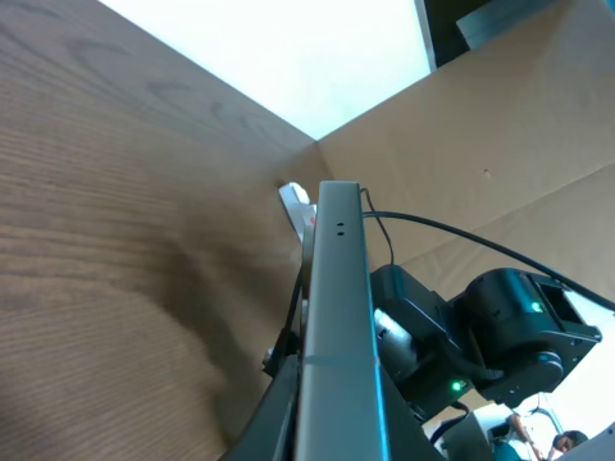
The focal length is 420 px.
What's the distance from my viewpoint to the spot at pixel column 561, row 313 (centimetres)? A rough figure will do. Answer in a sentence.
In this image, the depth of the spot at pixel column 561, row 313 is roughly 29 cm.
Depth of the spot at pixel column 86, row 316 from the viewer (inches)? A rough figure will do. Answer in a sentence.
From the viewpoint of this photo, the spot at pixel column 86, row 316 is 12 in away.
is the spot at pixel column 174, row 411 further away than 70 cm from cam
no
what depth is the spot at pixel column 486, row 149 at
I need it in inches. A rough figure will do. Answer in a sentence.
In this image, the depth of the spot at pixel column 486, row 149 is roughly 38 in.
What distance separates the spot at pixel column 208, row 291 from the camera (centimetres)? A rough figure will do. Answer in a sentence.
The camera is separated from the spot at pixel column 208, row 291 by 44 cm.
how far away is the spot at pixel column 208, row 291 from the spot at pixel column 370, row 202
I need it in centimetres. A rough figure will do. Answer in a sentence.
distance from the spot at pixel column 370, row 202 to the spot at pixel column 208, row 291 is roughly 64 cm
